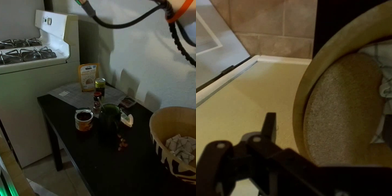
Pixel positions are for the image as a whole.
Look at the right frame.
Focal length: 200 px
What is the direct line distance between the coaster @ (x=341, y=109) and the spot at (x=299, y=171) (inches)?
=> 8.4 in
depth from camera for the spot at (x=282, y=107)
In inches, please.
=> 24.1 in
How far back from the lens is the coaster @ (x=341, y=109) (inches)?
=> 11.2 in
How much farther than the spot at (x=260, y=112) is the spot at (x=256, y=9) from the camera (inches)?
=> 17.9 in
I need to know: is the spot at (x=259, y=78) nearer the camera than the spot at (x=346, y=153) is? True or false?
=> false
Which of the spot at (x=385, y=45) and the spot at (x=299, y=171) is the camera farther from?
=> the spot at (x=385, y=45)
